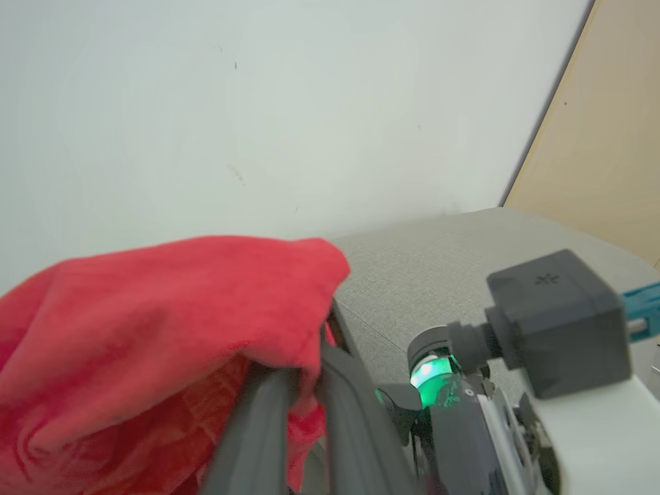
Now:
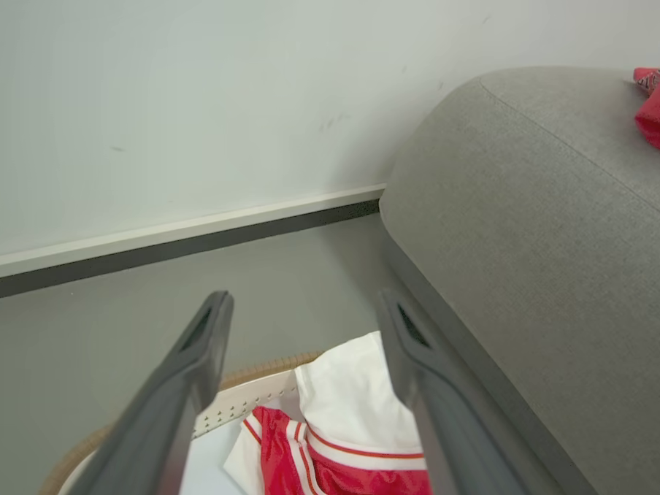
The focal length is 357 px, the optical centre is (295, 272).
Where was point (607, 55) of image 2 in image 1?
[391, 218]
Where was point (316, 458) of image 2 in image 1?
out of view
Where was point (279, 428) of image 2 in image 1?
out of view
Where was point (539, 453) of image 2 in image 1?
out of view
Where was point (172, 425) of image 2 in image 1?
on the gripper
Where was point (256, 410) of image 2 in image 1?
out of view
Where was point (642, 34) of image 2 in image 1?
[409, 202]
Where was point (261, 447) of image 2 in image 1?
out of view
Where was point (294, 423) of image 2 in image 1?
out of view
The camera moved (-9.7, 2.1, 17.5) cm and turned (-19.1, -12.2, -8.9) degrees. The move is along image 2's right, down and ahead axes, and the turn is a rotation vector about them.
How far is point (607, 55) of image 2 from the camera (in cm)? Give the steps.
Same point in image 1: (391, 218)
Lens distortion: too large to triangulate
Depth by eye ≈ 67.5 cm
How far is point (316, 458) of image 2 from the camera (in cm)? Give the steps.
Same point in image 1: out of view, so can't triangulate
Depth by eye ≈ 31.3 cm
